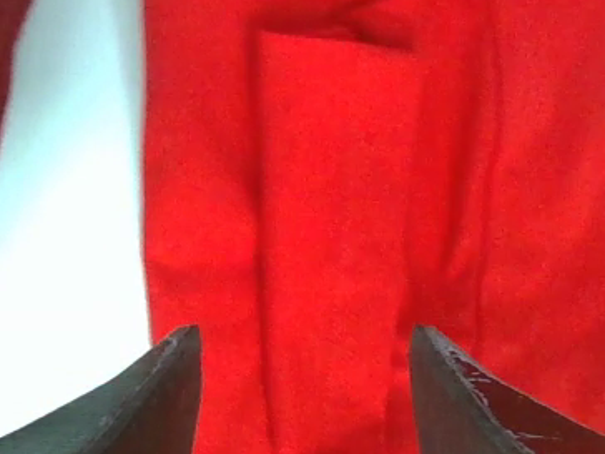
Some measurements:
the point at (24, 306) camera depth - 22 centimetres
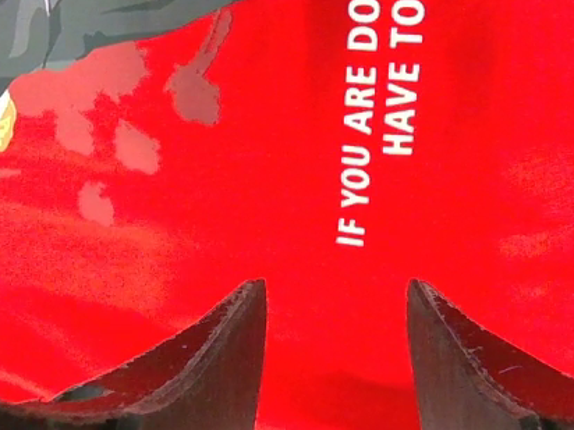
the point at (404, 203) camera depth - 16 centimetres
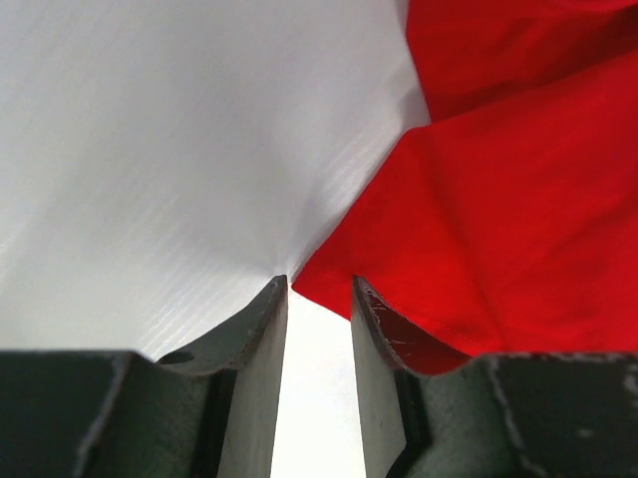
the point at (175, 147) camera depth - 14 centimetres
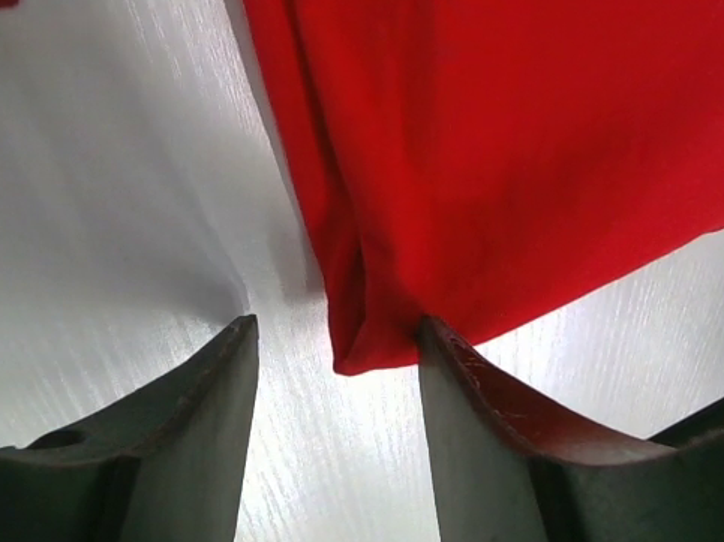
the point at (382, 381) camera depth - 19 centimetres
